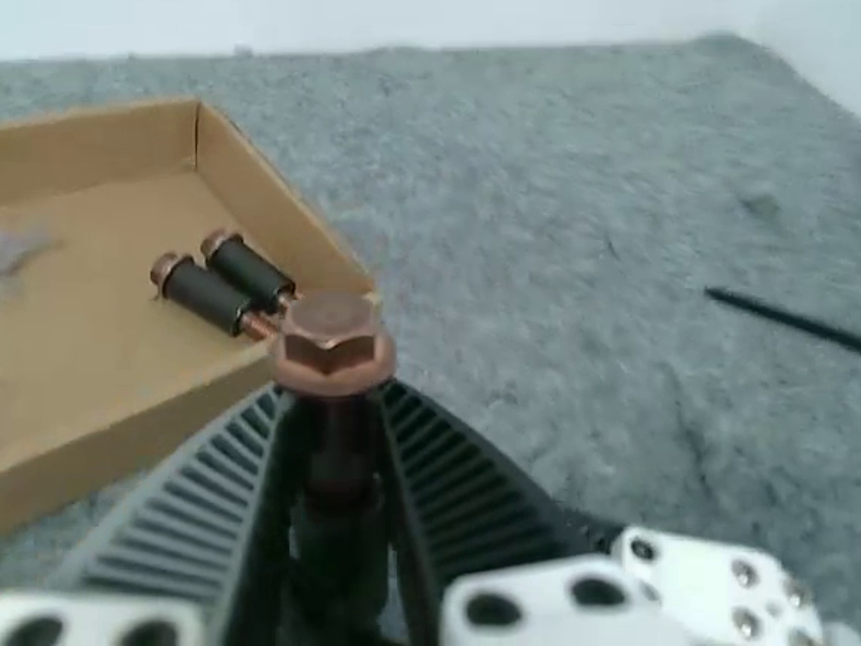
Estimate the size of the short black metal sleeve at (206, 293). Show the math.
True size ~ 3.3 cm
Endpoints: (170, 273), (242, 314)
Size in the image = sqrt((242 - 170)**2 + (314 - 273)**2) = 83 px
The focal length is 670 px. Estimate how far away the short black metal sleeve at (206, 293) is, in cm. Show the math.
Depth = focal length * true size / size in the image = 670 * 3.3 / 83 = 26.6 cm
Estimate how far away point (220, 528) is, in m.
0.085
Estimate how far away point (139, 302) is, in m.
0.275
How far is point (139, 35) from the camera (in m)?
0.413
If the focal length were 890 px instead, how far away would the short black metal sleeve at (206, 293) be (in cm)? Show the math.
Depth = focal length * true size / size in the image = 890 * 3.3 / 83 = 35.4 cm
